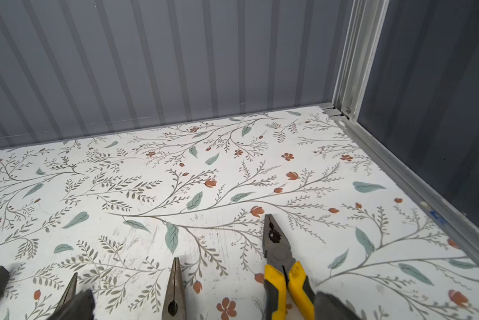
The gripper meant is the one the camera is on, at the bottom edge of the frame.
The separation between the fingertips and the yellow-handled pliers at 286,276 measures 12 cm.
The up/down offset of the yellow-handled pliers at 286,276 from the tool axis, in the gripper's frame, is 7 cm down.
